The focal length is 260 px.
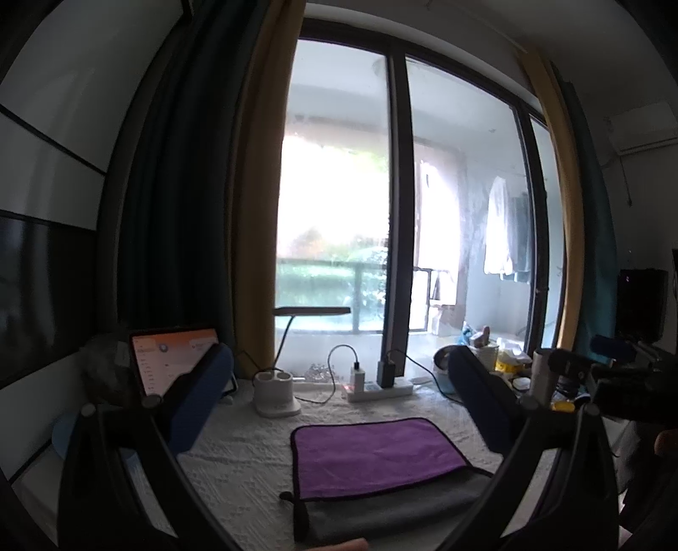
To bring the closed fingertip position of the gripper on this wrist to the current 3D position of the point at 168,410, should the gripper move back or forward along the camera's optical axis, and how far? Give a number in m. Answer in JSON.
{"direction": "back", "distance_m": 0.069}

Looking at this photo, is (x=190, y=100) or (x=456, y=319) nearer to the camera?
(x=190, y=100)

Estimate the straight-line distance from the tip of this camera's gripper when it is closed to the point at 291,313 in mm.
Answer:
295

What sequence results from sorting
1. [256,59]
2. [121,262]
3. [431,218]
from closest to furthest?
[121,262]
[256,59]
[431,218]

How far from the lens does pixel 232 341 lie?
62.1 centimetres

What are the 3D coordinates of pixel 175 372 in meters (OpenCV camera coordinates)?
(-0.345, 0.211, 0.448)

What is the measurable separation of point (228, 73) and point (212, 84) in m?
0.057

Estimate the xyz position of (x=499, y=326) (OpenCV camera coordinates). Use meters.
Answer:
(0.782, 0.254, 1.049)

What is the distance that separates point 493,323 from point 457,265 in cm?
38.4

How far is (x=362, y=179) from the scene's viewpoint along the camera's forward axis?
82.5 centimetres

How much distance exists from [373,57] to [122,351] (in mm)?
1325

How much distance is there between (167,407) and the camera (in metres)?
0.063

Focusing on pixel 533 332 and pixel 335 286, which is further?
pixel 533 332

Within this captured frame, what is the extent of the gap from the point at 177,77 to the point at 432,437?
3.644 ft

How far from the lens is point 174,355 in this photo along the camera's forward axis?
1.522 feet

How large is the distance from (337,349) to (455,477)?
0.577 m

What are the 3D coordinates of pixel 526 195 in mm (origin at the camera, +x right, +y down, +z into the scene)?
(1013, -418, 1066)

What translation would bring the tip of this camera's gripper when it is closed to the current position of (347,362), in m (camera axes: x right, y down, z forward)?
(0.037, 0.265, 0.711)

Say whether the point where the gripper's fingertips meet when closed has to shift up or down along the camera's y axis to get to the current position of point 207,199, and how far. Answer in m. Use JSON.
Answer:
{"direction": "up", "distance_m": 0.209}

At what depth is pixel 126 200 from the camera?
1.547 ft

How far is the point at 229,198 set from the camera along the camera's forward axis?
0.564 metres

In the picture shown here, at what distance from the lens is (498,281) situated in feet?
3.356

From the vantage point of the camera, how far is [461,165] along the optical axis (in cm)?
93.1

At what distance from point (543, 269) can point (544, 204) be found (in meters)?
0.355

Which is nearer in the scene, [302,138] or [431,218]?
[302,138]

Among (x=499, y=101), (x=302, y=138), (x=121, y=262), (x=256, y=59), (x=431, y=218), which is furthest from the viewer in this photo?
(x=499, y=101)

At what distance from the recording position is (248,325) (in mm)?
638
